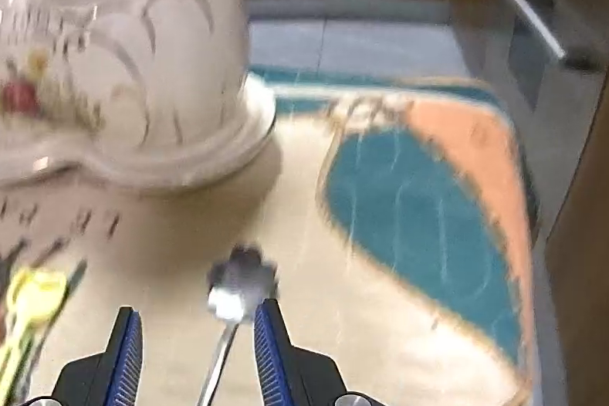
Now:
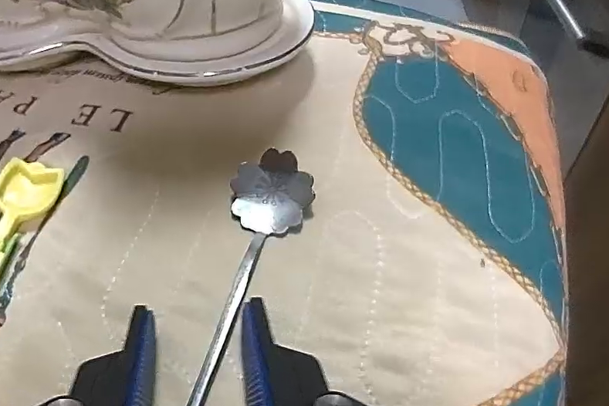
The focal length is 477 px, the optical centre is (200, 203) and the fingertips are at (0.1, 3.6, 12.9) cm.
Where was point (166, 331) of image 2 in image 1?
out of view
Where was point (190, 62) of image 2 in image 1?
[166, 170]
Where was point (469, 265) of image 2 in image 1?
[420, 330]
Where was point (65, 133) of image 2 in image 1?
[65, 239]
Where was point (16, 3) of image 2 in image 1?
[9, 128]
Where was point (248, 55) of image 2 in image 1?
[217, 156]
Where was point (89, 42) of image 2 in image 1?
[77, 157]
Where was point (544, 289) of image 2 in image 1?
[498, 340]
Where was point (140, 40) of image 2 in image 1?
[119, 156]
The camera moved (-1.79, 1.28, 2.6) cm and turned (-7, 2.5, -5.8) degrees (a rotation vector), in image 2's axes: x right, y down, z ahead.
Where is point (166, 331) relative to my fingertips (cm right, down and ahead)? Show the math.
Same point in image 1: out of view, so can't triangulate
Estimated depth: about 12.9 cm
Right of the camera = (x - centre x) * depth / focal length = (166 - 200) * 12.9 / 477 = -0.9 cm
Down from the camera = (y - centre y) * depth / focal length = (331 - 203) * 12.9 / 477 = 3.5 cm
From the fingertips = (right, down, depth) - fingertips = (-0.9, 3.5, 12.9) - (0.1, 3.6, 12.9) = (-1.0, -0.1, 0.0) cm
Between the fingers? yes
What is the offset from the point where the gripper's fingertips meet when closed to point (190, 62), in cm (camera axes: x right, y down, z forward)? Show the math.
Same point in image 1: (166, 170)
Lens distortion: too large to triangulate
Estimated depth: about 17.5 cm
Right of the camera = (x - centre x) * depth / focal length = (190 - 200) * 17.5 / 477 = -0.4 cm
Down from the camera = (y - centre y) * depth / focal length = (62 - 203) * 17.5 / 477 = -5.2 cm
From the fingertips = (right, down, depth) - fingertips = (-0.4, -5.2, 17.5) - (0.1, 3.6, 12.9) = (-0.5, -8.8, 4.6) cm
Between the fingers? no
